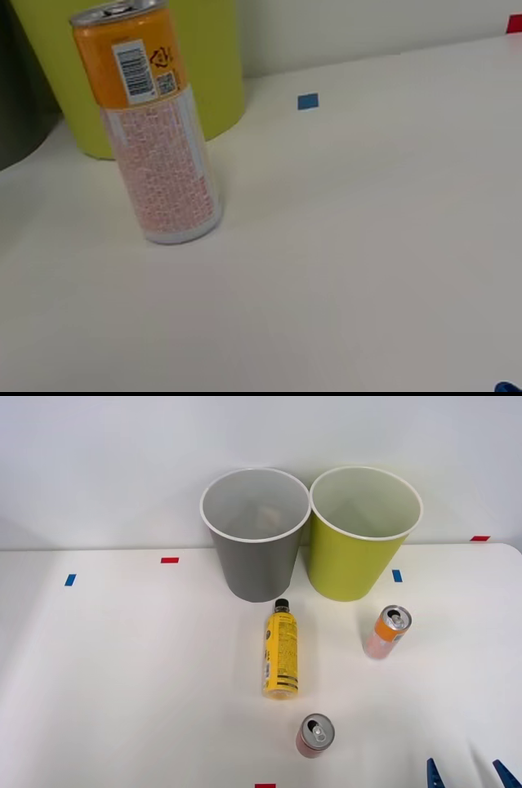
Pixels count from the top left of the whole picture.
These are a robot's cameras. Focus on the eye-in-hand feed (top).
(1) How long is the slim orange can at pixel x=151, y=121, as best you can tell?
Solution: ~13.9cm
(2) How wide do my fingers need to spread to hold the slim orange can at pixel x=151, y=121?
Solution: ~5.0cm
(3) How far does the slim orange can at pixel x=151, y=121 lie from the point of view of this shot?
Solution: ~29.9cm
